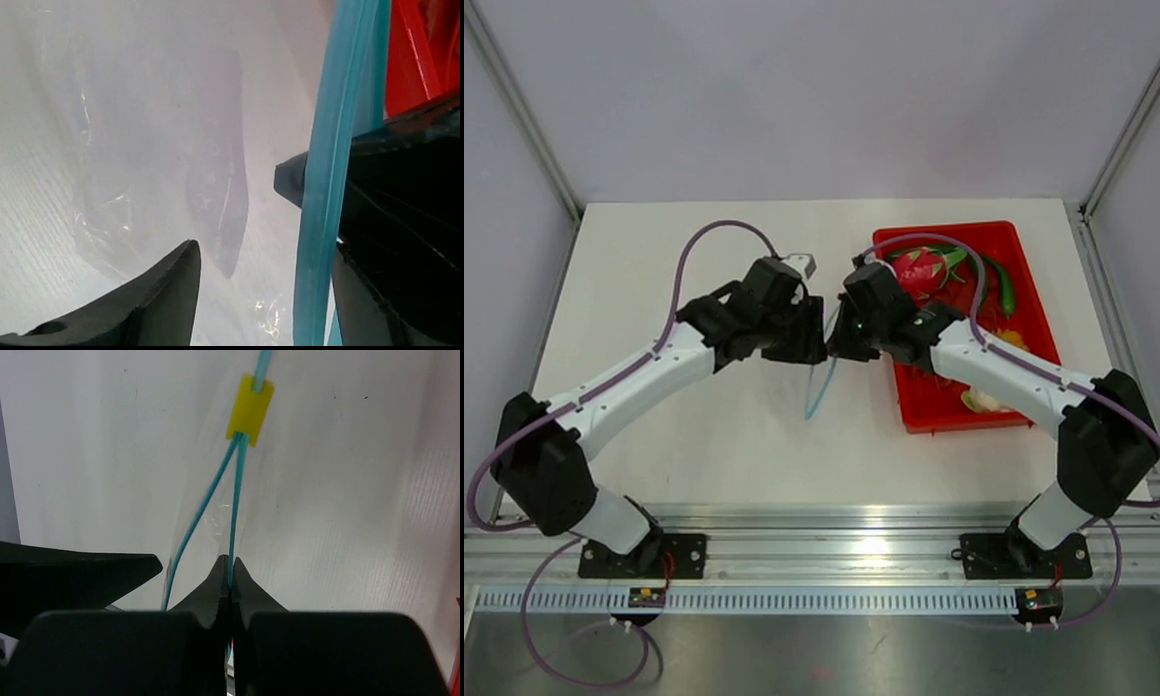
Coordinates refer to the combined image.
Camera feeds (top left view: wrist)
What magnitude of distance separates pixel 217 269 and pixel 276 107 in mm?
130

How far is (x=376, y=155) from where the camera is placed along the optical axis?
116mm

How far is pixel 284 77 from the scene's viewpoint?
303 millimetres

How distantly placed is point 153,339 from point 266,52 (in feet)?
0.803

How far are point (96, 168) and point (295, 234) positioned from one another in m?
0.156

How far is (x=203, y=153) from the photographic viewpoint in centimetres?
29.8

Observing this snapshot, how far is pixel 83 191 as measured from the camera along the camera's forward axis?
0.283 m

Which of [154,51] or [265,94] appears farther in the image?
[265,94]

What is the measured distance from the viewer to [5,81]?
26.5 centimetres

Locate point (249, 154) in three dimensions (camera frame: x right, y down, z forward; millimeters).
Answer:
(15, -13, 306)

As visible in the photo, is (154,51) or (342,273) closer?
(342,273)

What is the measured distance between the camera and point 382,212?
0.400ft

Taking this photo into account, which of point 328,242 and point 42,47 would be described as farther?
point 42,47

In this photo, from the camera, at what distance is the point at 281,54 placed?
300mm

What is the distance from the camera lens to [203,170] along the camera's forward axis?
0.300 m

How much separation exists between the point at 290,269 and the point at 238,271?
43mm

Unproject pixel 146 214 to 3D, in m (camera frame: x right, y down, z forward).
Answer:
(-0.058, 0.030, 0.295)
